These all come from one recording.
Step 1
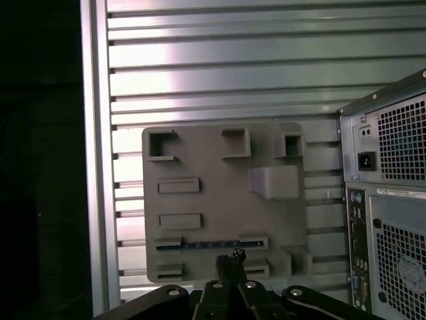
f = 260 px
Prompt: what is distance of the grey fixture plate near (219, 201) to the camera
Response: 14.0 inches

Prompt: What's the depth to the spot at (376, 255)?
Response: 11.7 inches

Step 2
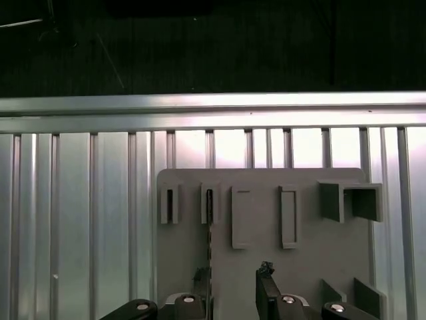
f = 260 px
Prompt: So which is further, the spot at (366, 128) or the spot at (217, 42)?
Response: the spot at (217, 42)

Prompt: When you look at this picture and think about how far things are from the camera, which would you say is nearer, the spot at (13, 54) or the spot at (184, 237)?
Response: the spot at (184, 237)

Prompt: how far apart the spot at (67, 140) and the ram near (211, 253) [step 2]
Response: 7.3 inches

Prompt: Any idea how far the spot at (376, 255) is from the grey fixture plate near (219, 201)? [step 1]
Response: 7.6 inches

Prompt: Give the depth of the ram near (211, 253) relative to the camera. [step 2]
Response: 10.1 inches

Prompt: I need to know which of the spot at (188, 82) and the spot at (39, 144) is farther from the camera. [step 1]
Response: the spot at (39, 144)

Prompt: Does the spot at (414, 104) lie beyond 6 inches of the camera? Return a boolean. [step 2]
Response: true

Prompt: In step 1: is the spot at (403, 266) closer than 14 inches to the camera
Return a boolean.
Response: true

